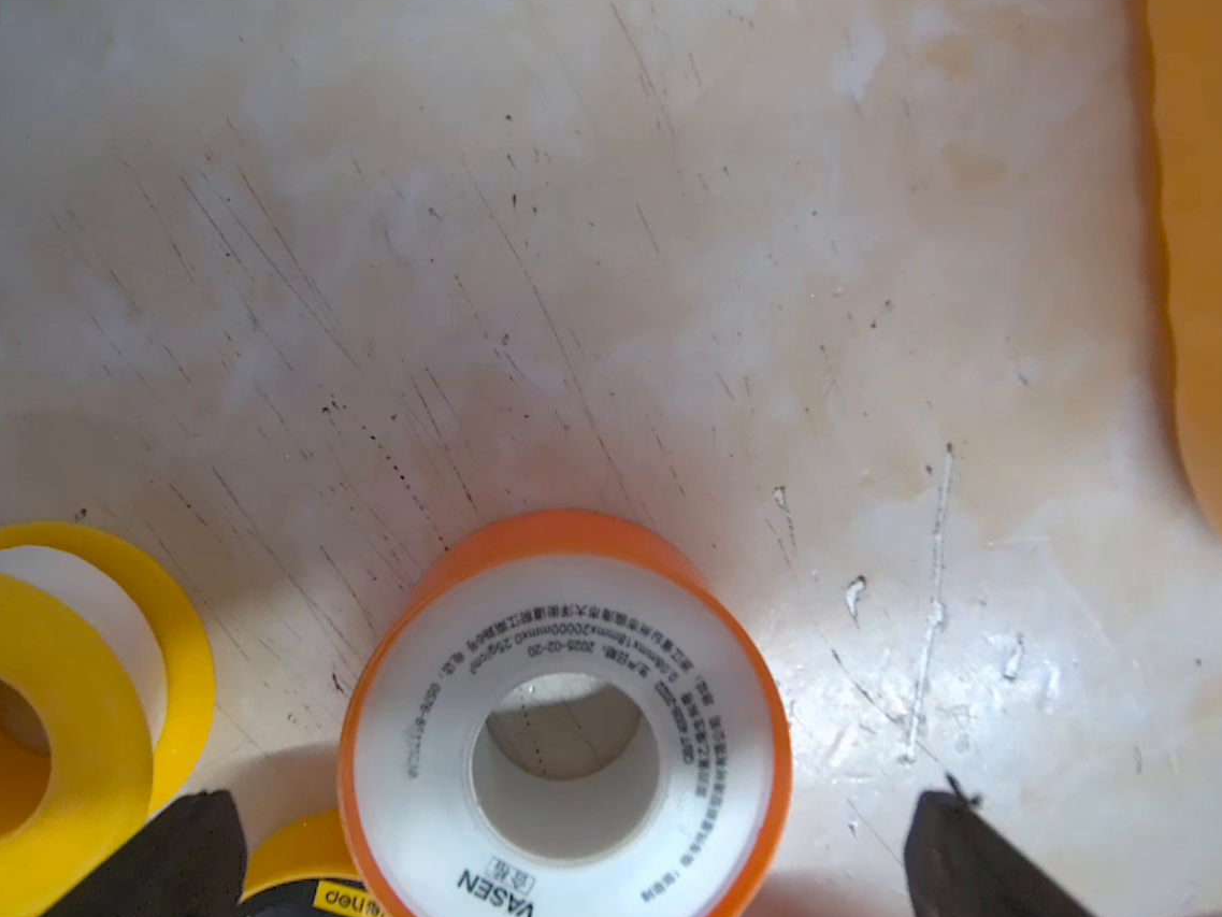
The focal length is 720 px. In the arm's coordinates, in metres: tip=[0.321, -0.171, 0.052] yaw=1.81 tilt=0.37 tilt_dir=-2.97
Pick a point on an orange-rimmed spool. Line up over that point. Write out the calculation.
Orange-rimmed spool: at (559, 889)
Going straight down, the gripper lands at: (548, 698)
Gap right in the image ≈ 0.001 m
Gap up in the image ≈ -0.020 m
Image right, in the arm's axes = (cos(yaw), sin(yaw)) = (cos(1.81), sin(1.81)) = (-0.237, 0.972)
Image up, in the arm's axes = (-sin(yaw), cos(yaw)) = (-0.972, -0.237)
Move = gap right × image right + gap up × image up = 0.001 × (-0.237, 0.972) + (-0.020) × (-0.972, -0.237) = (0.019, 0.006) m
New position = tip + move = (0.321, -0.171) + (0.019, 0.006) = (0.340, -0.165) m
Distance to move = √(0.019² + 0.006²) = 0.01992 m
Lined up before the move (within 0.02 m)? 0.01992 < 0.02, so yes
